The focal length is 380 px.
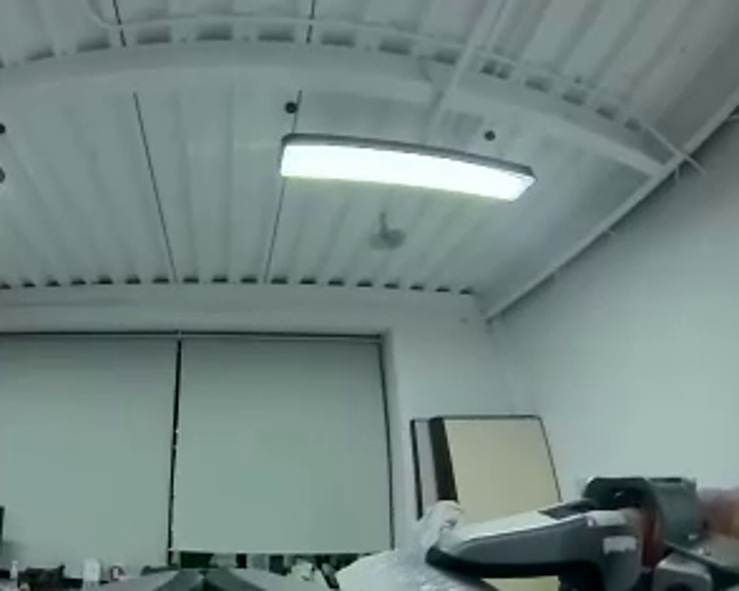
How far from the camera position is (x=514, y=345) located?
3762mm

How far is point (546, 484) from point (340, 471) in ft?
5.50

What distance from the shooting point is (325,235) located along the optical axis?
280.4 centimetres

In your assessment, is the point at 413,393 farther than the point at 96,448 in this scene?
Yes

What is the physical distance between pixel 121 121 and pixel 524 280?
313.3cm

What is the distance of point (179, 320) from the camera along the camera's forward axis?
2.90 meters

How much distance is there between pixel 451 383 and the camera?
138.98 inches

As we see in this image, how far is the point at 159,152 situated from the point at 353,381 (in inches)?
95.32

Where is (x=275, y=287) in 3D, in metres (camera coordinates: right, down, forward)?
(-0.787, -0.080, 3.275)

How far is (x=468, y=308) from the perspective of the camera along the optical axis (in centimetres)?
392.2

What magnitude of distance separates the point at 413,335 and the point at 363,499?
1499 mm

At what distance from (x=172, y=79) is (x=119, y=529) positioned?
3016 millimetres

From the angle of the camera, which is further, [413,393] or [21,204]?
[413,393]

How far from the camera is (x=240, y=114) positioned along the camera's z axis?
1.81m

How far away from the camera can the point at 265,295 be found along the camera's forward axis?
3.21 meters

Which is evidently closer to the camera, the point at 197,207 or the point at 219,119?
the point at 219,119

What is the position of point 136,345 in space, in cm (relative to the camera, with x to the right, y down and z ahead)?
(-197.7, 37.9, 287.0)

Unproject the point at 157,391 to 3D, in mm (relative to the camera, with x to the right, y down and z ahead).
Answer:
(-1721, 763, 2748)

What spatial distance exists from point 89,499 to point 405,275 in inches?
128.67

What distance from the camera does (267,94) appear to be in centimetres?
175.1

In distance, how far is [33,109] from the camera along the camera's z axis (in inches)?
52.28
